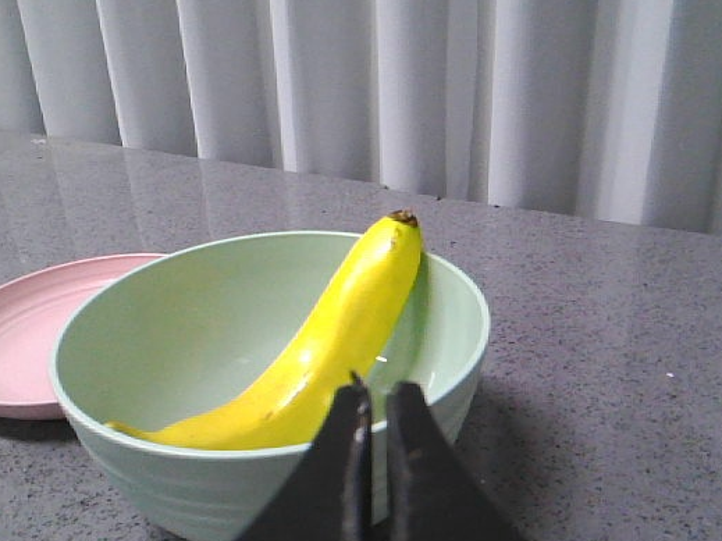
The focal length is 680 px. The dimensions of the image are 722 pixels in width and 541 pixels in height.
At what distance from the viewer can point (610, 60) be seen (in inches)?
24.06

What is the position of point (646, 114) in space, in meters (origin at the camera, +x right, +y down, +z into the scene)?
(0.253, -0.138, 0.600)

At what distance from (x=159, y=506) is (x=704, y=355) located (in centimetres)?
34.9

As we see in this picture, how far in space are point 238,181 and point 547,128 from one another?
36.4 centimetres

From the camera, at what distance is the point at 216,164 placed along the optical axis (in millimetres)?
876

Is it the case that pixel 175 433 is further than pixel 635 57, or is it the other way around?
pixel 635 57

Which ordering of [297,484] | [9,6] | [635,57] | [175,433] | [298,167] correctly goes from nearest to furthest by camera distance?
[297,484]
[175,433]
[635,57]
[298,167]
[9,6]

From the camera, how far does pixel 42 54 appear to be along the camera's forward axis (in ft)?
3.01

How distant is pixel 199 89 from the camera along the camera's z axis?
0.81 meters

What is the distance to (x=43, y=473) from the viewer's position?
0.37 metres

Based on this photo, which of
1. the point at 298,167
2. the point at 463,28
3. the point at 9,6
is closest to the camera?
the point at 463,28

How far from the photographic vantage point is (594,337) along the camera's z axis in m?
0.47

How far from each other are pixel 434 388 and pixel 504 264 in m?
0.25

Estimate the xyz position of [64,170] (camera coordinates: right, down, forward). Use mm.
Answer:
(-378, -128, 876)

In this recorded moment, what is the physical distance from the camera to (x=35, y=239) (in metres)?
0.67

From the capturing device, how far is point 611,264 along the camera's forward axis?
1.855 feet

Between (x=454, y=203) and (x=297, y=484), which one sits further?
(x=454, y=203)

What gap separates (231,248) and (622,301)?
0.970 feet

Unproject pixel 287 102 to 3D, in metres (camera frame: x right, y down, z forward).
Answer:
(-0.084, -0.192, 0.772)

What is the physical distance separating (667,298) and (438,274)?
0.24 meters

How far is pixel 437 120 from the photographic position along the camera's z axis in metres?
0.71

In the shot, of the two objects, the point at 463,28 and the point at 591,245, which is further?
the point at 463,28

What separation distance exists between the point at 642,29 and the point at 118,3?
1.947ft
